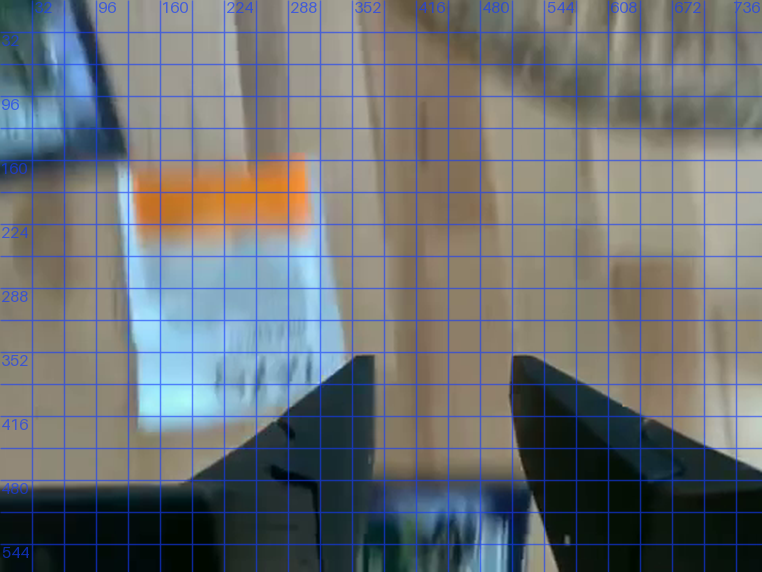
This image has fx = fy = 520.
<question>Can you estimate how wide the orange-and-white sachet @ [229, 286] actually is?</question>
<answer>Just about 6.4 cm.</answer>
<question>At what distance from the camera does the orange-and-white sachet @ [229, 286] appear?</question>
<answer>The camera is 16.5 cm from the orange-and-white sachet @ [229, 286].</answer>
